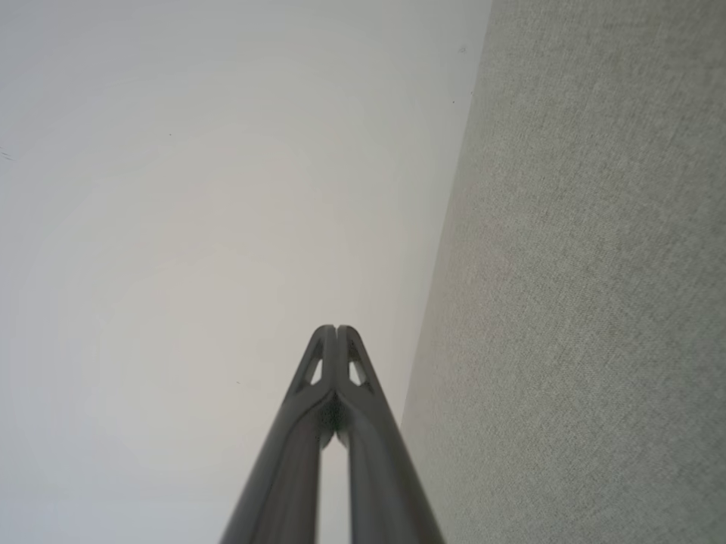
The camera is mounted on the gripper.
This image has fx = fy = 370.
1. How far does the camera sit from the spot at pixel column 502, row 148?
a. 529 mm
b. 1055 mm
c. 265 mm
c. 265 mm
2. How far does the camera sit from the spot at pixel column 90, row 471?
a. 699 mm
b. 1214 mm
a. 699 mm
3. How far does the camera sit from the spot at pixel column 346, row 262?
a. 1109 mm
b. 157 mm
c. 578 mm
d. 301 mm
c. 578 mm
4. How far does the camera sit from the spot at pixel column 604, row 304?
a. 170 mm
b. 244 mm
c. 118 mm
a. 170 mm
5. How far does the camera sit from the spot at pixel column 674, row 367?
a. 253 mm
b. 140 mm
b. 140 mm
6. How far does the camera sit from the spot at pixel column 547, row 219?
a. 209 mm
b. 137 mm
a. 209 mm
